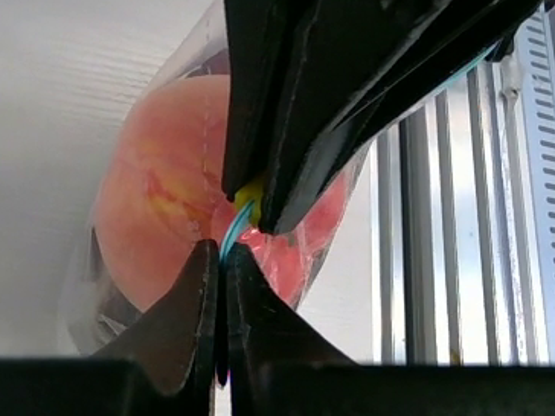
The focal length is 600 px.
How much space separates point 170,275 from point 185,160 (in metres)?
0.032

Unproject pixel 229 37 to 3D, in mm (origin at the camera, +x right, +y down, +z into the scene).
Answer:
(-9, -31, 107)

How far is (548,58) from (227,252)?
434 millimetres

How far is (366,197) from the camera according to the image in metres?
0.380

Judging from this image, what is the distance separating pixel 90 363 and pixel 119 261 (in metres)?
0.142

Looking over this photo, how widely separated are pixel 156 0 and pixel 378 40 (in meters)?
0.295

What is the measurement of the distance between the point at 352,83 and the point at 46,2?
0.280 m

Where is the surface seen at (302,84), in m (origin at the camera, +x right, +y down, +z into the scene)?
(0.004, -0.021, 0.102)

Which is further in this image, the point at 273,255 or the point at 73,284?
the point at 73,284

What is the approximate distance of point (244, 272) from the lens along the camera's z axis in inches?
4.79

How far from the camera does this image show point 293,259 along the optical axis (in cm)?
16.8

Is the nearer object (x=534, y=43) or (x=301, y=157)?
(x=301, y=157)

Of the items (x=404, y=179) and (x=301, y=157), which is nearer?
(x=301, y=157)

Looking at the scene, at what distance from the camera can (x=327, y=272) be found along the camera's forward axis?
13.89 inches

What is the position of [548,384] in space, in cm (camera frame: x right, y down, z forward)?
(1.5, 1.0, 3.4)

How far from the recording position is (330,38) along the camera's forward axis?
0.298 ft

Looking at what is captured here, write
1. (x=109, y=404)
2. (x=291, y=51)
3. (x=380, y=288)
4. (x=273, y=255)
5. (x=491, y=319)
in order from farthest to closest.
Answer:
(x=491, y=319)
(x=380, y=288)
(x=273, y=255)
(x=291, y=51)
(x=109, y=404)

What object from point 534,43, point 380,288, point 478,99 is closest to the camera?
point 380,288

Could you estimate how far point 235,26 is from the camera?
0.339 feet

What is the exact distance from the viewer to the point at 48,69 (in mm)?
309

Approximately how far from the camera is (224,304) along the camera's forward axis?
11.3 centimetres

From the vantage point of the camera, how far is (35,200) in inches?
11.42

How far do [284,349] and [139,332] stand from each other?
0.022 metres
